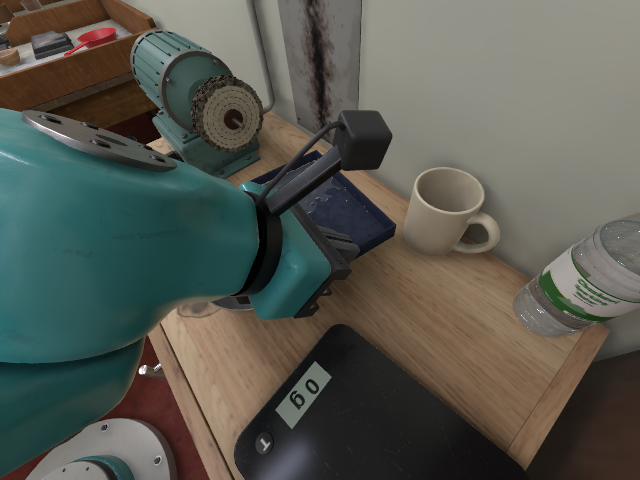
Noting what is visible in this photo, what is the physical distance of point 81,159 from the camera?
0.086 m

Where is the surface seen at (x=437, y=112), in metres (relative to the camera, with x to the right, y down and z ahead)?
(0.140, -0.151, 0.315)

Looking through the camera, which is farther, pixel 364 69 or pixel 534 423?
pixel 364 69

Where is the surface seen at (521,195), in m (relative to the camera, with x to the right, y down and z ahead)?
(0.224, -0.049, 0.295)

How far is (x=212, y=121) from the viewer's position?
0.357 m

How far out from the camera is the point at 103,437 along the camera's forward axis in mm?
923

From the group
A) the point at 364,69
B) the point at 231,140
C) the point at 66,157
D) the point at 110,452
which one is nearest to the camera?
the point at 66,157

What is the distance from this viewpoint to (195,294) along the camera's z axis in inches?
5.14

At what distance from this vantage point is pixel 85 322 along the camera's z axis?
9.6 cm

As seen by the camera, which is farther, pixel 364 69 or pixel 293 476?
pixel 364 69

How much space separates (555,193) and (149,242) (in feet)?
1.141

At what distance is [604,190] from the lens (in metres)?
0.236

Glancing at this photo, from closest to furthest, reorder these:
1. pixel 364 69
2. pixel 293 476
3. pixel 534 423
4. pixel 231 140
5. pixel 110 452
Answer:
pixel 293 476 → pixel 534 423 → pixel 364 69 → pixel 231 140 → pixel 110 452

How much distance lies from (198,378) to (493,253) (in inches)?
16.26

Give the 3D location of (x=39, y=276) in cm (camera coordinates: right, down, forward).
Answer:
(-8.7, 1.1, 8.3)

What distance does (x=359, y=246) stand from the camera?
27.5cm

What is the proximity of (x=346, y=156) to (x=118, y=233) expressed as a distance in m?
0.104

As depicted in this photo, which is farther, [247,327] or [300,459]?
[247,327]

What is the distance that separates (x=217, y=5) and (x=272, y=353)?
0.691m

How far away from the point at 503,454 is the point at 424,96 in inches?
14.62

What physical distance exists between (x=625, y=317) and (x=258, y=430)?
1.313 ft

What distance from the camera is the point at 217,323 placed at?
1.127 ft

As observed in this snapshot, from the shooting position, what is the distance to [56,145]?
0.085 m
